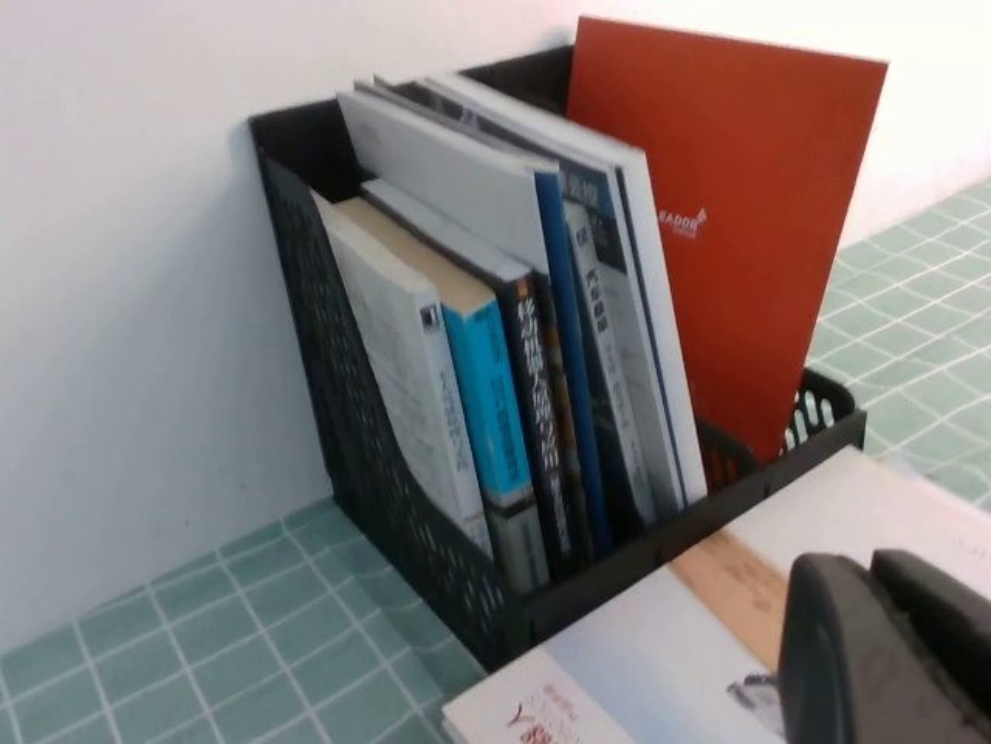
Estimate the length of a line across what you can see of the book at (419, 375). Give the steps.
Actual size ~ 16.4 cm
Opposite edges: (372, 237), (476, 543)
Apparent size = sqrt((476 - 372)**2 + (543 - 237)**2) = 323 px
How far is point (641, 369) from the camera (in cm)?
45.1
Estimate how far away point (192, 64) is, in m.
0.508
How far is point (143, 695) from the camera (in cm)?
54.5
